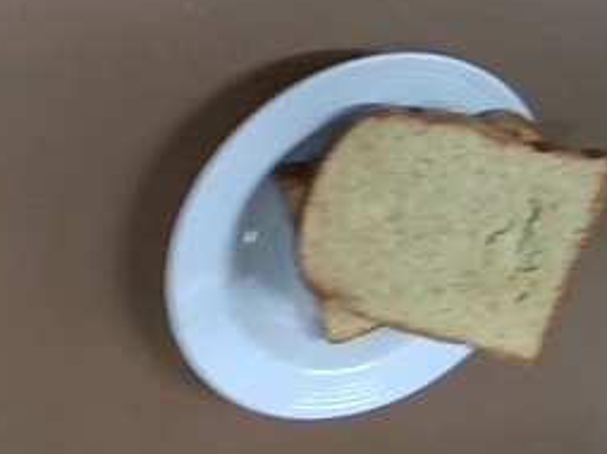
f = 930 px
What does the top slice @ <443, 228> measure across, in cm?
That'd be about 13.8 centimetres.
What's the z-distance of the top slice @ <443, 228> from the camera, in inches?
It's 17.9 inches away.
